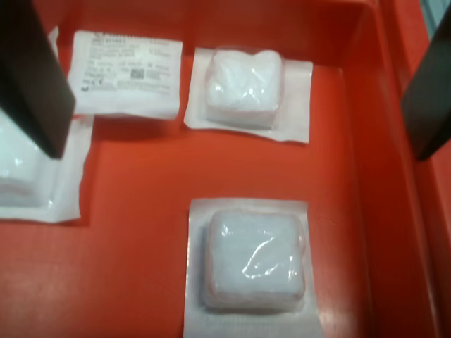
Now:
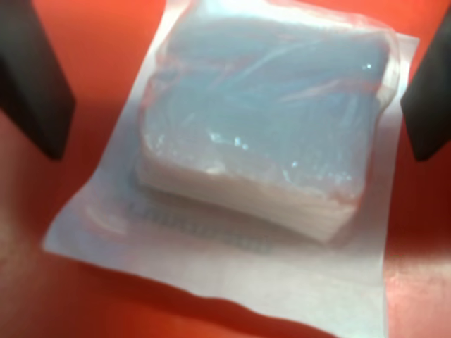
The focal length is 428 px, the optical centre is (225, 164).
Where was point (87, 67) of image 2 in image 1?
[161, 226]
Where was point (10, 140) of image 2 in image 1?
[127, 264]
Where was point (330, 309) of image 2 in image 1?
out of view
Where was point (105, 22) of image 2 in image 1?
[169, 200]
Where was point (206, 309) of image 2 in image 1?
out of view
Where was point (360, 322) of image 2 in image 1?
out of view
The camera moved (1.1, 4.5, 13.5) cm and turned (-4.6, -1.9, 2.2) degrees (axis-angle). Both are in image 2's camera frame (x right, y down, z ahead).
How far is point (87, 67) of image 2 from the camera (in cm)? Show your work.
Match in image 1: (161, 226)
Lens distortion: small
Corrected for the turn = (161, 226) rotated by (4.6, 1.9, -2.2) degrees = (178, 193)
Parallax in y = 193 - 67 = 126 px
Pixels from centre = 193 - 164 = 29 px
Depth = (focal length × move down - pixels from centre × move ahead) / parallax = (428 × 4.5 - 29 × 13.5) / 126 = (1926 - 391.5) / 126 = 1534.5 / 126 = 12.2 cm
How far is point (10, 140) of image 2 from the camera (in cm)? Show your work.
Match in image 1: (127, 264)
Lens distortion: small
Corrected for the turn = (127, 264) rotated by (4.6, 1.9, -2.2) degrees = (146, 231)
Parallax in x = 146 - 10 = 136 px
Pixels from centre = 146 - 225 = -79 px
Depth = (focal length × move right - pixels from centre × move ahead) / parallax = (428 × 1.1 - (-79) × 13.5) / 136 = (470.8 - (-1066.5)) / 136 = 1537.3 / 136 = 11.3 cm
